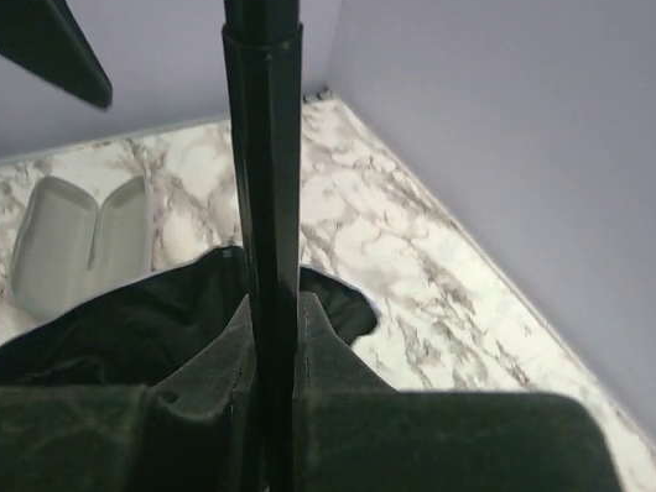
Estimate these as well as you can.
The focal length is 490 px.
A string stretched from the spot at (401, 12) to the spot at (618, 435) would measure 58.9cm.
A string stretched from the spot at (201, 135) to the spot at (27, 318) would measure 35.1cm.
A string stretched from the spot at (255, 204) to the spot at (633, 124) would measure 51.6cm.
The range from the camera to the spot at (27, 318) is 48.5cm.
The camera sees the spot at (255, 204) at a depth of 6.8cm.
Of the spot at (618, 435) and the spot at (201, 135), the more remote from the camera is the spot at (201, 135).
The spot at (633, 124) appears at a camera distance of 47.3cm.
